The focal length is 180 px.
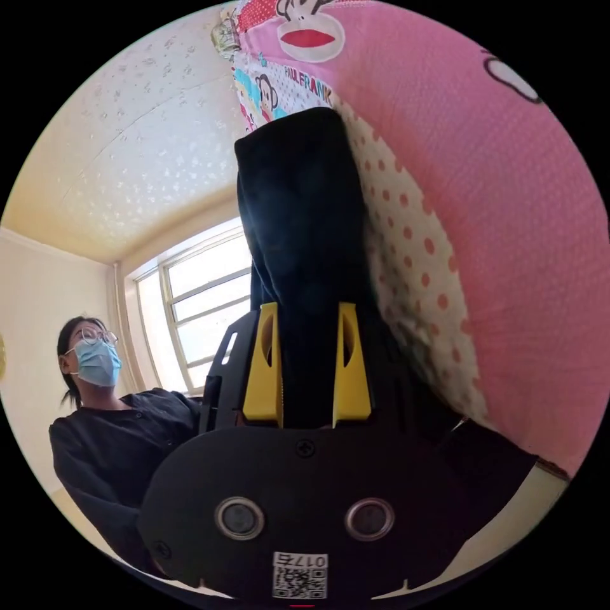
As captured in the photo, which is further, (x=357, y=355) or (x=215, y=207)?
(x=215, y=207)

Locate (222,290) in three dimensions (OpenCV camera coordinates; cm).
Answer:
(-70.3, -18.3, 139.5)

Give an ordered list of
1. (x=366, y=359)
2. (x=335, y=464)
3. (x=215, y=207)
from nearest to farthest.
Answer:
(x=335, y=464), (x=366, y=359), (x=215, y=207)

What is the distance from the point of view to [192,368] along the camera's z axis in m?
1.370

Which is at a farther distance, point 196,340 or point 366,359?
point 196,340

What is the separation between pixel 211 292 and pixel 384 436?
1.597 m

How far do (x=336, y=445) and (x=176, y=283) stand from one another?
1836 millimetres

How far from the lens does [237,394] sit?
0.214ft

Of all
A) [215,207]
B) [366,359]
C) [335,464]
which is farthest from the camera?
[215,207]

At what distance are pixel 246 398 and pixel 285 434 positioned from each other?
0.026 meters

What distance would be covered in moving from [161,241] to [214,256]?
0.546 meters

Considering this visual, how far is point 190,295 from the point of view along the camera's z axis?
1.371m

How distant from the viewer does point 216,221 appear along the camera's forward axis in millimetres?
1222

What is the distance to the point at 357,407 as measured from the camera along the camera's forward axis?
2.44 inches

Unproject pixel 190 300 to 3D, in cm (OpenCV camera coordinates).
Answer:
(-102.3, -10.3, 138.3)

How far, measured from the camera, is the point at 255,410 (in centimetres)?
6.1

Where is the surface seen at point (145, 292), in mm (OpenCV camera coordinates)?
(-1650, -205, 1385)

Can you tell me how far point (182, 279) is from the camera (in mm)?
1391

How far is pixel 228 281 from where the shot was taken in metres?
1.388

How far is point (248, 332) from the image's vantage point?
3.69 inches

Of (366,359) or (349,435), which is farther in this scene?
(366,359)

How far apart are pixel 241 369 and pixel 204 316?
154.1 cm
